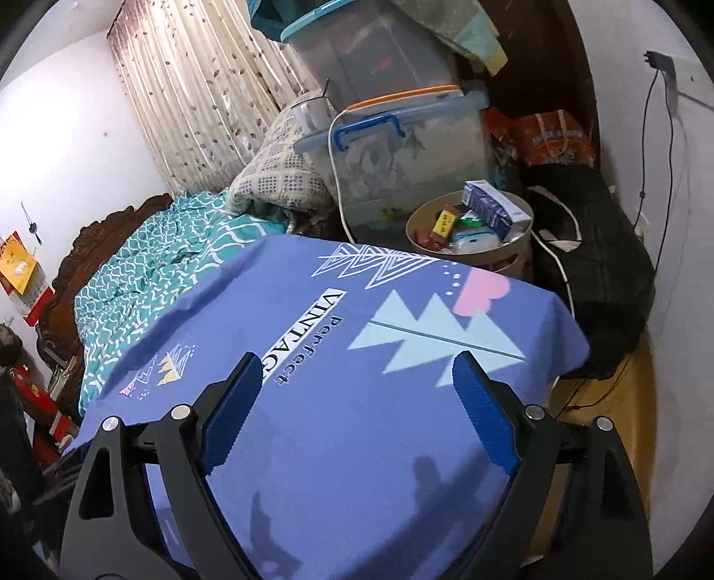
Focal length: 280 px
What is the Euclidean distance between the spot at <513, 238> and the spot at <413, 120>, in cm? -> 28.4cm
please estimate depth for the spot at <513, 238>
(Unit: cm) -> 33.6cm
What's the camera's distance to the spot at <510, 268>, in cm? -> 34.3cm
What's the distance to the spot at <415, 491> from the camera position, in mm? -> 142mm
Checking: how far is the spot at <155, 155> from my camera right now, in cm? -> 176.1cm
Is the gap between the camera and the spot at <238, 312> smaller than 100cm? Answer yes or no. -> yes
